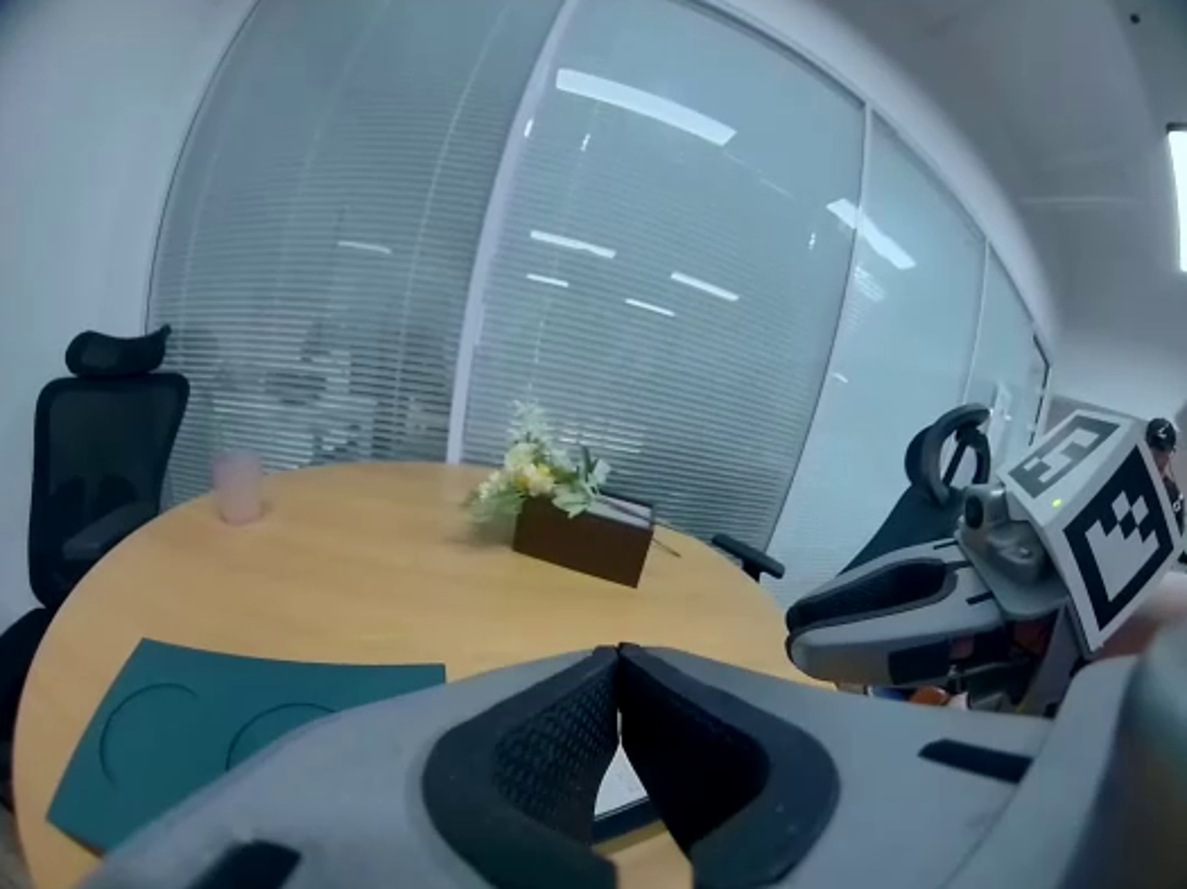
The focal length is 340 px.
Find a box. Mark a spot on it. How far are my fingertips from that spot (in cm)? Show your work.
Where the fingertips would meet: pixel (624, 633), depth ≈ 11.0 cm
Box: pixel (607, 544), depth ≈ 48.1 cm
Forward = object depth − fingertip depth = 48.1 − 11.0 = 37.1 cm
Right of the fingertips ≈ 0.0 cm
Down from the fingertips ≈ 4.4 cm
Total distance = √(forward² + right² + down²) = √(37.1² + 0.0² + 4.4²) = 37.4 cm
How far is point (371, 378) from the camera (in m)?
0.74
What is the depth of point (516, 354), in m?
0.81
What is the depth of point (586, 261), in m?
0.77
